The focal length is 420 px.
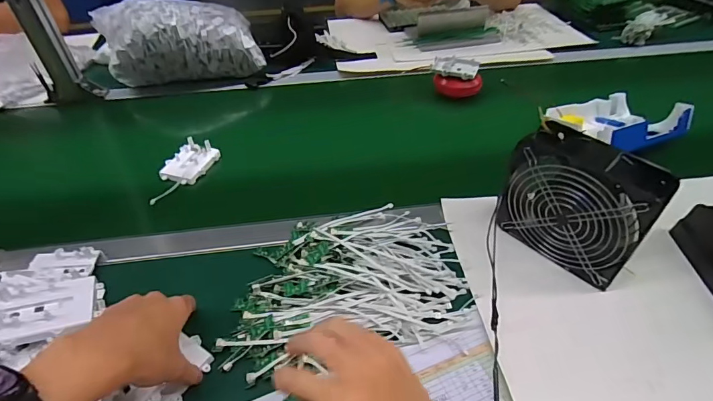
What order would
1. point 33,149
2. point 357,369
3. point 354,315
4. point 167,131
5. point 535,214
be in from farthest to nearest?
point 33,149
point 167,131
point 535,214
point 354,315
point 357,369

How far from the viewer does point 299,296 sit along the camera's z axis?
482 mm

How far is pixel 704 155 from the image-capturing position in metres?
1.372

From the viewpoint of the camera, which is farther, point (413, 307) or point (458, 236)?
point (458, 236)

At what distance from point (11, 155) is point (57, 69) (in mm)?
660

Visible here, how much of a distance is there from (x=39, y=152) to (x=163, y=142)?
669 mm

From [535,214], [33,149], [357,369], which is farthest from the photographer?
[33,149]

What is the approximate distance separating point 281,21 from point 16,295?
0.772 m

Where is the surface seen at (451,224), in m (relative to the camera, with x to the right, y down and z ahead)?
(0.128, 0.033, 0.563)

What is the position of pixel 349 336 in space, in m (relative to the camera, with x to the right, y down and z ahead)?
(-0.005, 0.103, 0.317)

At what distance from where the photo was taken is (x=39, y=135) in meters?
1.248

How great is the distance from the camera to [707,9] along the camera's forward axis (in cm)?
102.8

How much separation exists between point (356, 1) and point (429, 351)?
988 mm

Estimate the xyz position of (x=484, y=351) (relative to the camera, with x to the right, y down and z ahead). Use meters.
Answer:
(0.134, 0.157, 0.436)

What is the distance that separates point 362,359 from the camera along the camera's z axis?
0.311m

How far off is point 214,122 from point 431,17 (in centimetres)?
55.8

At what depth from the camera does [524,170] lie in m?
0.483

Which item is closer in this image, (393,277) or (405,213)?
(393,277)

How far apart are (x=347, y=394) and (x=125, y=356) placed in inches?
6.46

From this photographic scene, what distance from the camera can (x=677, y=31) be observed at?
42.15 inches

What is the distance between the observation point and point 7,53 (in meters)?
0.828

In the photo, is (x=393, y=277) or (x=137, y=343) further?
(x=393, y=277)

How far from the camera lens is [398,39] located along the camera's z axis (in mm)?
991
